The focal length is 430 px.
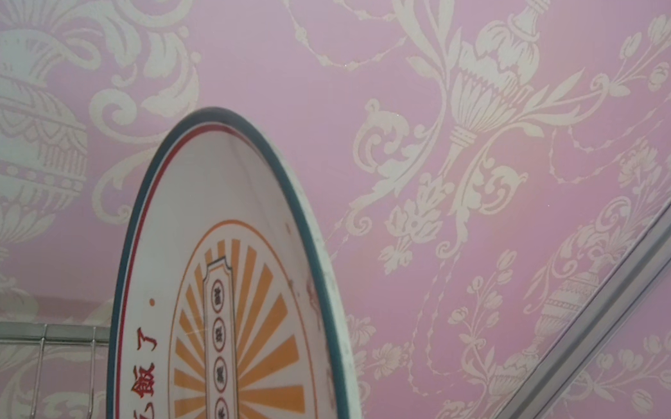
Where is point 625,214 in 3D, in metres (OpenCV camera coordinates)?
(0.320, 0.005, 0.465)

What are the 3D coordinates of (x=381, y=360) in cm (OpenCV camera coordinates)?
(4.9, 14.9, 45.1)

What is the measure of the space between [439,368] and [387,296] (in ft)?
0.490

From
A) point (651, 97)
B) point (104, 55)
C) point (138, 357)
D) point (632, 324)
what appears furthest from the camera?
point (632, 324)

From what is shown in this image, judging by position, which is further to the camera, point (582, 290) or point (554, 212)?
point (582, 290)

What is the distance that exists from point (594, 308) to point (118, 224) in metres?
0.530

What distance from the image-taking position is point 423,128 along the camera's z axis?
328mm

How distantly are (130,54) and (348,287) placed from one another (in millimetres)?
238

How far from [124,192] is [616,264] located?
1.744 ft

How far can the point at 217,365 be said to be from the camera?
0.154m

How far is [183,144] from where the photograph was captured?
15.8 cm

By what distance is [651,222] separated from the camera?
0.489 m

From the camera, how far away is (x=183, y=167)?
161 mm

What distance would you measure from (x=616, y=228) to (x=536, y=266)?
104 mm

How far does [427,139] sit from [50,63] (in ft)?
0.799

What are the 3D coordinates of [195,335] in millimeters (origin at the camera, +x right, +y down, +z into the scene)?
(-52, 45, 165)

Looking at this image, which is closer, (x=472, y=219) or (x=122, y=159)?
(x=122, y=159)

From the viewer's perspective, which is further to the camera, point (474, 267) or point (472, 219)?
point (474, 267)

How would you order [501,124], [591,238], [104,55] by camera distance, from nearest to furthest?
1. [104,55]
2. [501,124]
3. [591,238]

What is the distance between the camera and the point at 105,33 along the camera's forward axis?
9.27 inches

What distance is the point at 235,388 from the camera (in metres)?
0.145

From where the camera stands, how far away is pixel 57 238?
0.279 metres

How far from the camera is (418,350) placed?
464mm
